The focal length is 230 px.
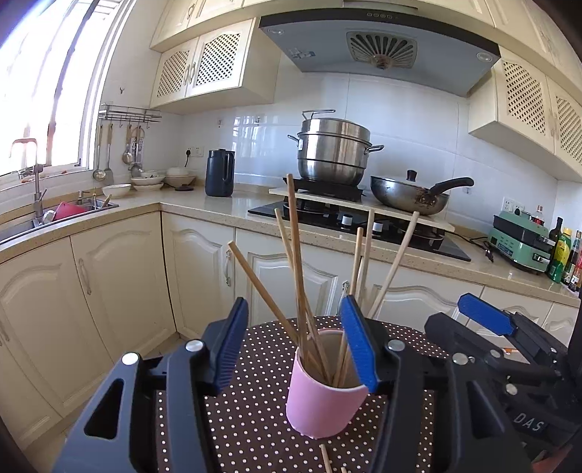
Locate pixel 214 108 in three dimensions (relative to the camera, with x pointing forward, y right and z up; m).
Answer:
(1.255, -0.499, 0.843)

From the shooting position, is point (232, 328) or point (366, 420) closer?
point (232, 328)

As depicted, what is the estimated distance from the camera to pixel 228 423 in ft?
0.613

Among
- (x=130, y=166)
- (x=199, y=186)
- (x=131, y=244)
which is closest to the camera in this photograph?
(x=131, y=244)

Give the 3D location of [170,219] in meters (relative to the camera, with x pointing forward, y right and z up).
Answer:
(0.850, -0.500, 0.073)

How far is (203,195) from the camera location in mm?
1078

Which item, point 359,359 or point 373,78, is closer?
point 359,359

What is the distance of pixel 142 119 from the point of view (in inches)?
42.28

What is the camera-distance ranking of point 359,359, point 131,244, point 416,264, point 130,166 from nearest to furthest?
1. point 359,359
2. point 416,264
3. point 131,244
4. point 130,166

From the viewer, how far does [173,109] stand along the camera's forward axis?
3.887ft

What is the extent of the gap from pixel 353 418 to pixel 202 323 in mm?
931

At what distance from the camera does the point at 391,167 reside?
1.027m

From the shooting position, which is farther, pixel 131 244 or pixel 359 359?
pixel 131 244

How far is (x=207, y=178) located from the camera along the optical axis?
40.97 inches

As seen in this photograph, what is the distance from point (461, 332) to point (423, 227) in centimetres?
81.3

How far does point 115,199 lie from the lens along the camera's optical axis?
83.8 centimetres

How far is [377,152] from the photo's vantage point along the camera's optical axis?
103.4cm

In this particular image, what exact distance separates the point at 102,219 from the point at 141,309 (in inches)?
17.79

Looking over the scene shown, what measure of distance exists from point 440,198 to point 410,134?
0.497m

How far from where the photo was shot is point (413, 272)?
55.9 centimetres

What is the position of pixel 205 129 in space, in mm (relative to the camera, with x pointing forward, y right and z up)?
(1353, -585, 742)

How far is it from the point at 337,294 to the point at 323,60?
107.9 cm

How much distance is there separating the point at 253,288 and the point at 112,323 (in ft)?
2.085
